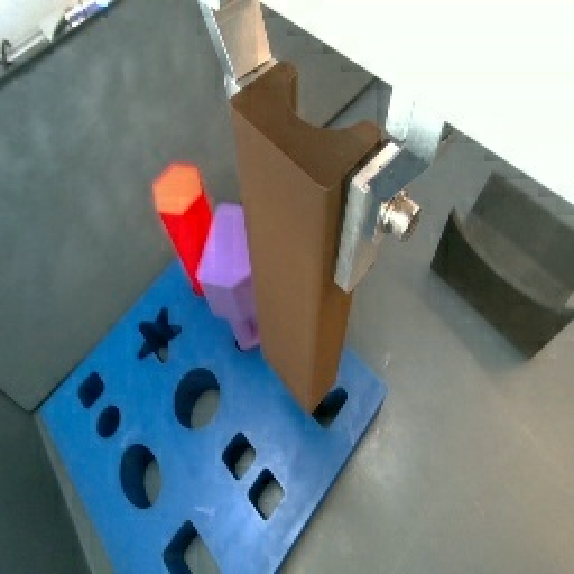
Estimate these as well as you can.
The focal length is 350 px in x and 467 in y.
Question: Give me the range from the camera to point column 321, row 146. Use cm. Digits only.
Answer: 11.2

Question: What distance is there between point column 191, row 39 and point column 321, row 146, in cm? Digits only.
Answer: 36.5

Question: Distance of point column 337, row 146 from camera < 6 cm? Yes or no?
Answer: No

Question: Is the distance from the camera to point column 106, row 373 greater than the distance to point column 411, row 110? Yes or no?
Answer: Yes

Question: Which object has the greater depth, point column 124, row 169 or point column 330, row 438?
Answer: point column 124, row 169

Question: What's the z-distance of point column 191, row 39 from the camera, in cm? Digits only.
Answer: 40.5

